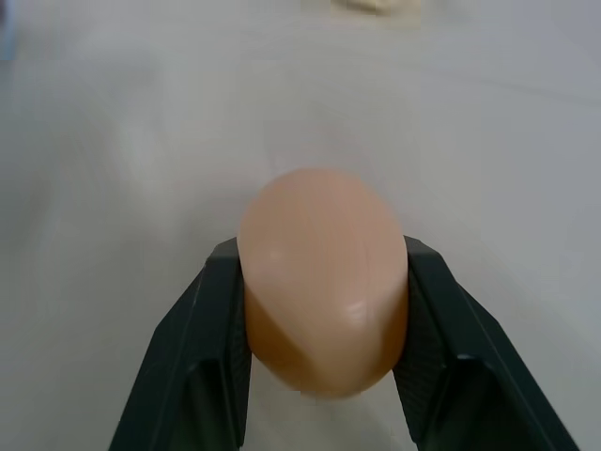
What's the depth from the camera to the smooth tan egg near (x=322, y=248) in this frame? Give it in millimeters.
69

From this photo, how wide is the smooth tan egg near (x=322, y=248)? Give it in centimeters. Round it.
3

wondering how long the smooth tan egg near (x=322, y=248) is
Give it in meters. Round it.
0.05

